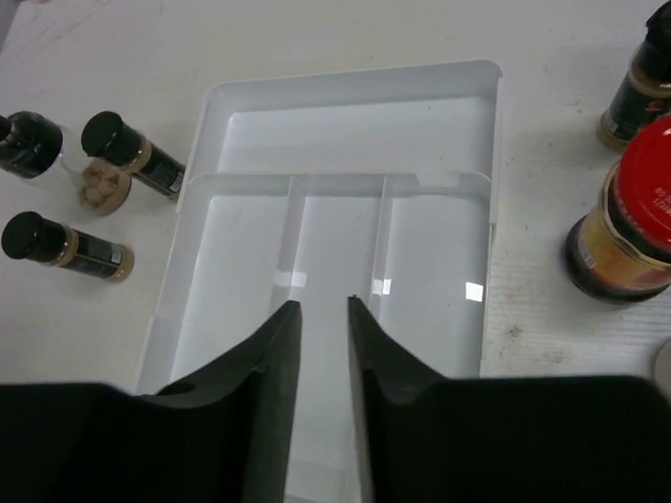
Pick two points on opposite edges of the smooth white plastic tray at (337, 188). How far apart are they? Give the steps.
Actual span ≈ 26.5 cm
Opposite edges: (170, 258), (485, 290)
Apparent span = √((485 − 170)² + (290 − 258)²) = 317 px
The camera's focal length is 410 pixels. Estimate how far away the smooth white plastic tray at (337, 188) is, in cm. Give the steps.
Depth = focal length × actual span / apparent span = 410 × 26.5 / 317 = 34.3 cm
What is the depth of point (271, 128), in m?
0.410
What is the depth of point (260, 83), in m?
0.382
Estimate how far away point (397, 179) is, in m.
0.324
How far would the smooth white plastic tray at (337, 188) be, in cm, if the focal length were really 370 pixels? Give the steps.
Depth = focal length × actual span / apparent span = 370 × 26.5 / 317 = 30.9 cm
